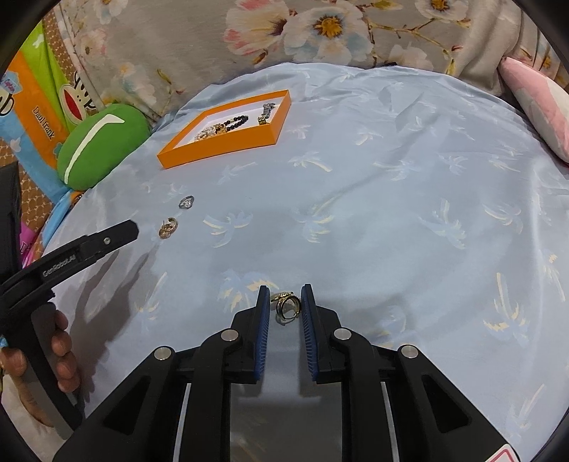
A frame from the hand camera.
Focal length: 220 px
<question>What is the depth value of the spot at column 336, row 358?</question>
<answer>~2.7 inches</answer>
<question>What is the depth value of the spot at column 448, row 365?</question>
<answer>~3.1 inches</answer>
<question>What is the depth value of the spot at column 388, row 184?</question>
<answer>~7.1 inches</answer>
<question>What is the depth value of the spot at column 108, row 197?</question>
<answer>~13.3 inches</answer>
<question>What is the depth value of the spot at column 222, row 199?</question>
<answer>~8.6 inches</answer>
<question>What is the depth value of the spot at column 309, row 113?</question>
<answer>~13.1 inches</answer>
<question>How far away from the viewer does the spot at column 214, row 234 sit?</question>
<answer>~7.4 inches</answer>
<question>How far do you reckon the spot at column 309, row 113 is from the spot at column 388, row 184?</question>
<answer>~9.1 inches</answer>
